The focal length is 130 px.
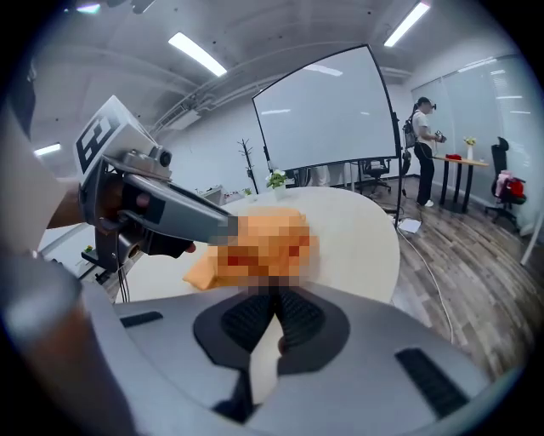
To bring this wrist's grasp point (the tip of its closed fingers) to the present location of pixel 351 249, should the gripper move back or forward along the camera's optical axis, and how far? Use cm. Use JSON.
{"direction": "forward", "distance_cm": 10.7}

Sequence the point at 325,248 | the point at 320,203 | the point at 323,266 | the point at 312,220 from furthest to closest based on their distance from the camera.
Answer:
1. the point at 320,203
2. the point at 312,220
3. the point at 325,248
4. the point at 323,266

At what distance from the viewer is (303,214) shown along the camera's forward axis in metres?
0.420

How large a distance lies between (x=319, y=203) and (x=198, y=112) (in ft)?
13.275

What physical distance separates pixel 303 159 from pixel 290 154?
155 mm

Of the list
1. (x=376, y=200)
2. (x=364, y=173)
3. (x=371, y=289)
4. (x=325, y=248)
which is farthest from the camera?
(x=364, y=173)

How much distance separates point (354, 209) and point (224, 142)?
12.264ft

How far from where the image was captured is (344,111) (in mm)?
741

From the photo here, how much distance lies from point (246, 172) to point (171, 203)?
346.0cm

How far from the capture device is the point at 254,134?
2.869 metres

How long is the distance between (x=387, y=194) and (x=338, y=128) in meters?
2.072

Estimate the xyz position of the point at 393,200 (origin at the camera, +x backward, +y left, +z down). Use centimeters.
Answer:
(-176.8, -201.6, -25.9)

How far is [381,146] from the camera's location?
0.712 metres

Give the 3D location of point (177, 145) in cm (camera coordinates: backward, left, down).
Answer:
(-333.5, 335.5, -235.9)

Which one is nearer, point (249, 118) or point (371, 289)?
point (371, 289)

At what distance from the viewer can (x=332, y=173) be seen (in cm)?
296.6

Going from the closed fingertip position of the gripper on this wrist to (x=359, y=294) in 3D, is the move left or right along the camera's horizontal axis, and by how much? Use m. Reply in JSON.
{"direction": "right", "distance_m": 0.115}

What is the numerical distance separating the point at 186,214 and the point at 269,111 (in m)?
1.441

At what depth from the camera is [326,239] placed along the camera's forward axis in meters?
0.263

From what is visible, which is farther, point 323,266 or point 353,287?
point 323,266

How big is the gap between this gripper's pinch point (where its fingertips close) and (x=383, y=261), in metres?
0.190

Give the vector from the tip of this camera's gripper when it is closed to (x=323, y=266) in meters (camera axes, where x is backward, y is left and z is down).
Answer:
(-0.093, -0.085, 0.032)

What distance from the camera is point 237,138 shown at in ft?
9.754

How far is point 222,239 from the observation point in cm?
10.6

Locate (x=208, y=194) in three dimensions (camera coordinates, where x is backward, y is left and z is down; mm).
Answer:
(-3178, 1839, -561)

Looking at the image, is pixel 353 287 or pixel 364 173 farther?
pixel 364 173

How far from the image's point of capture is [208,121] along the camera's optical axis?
2.907m
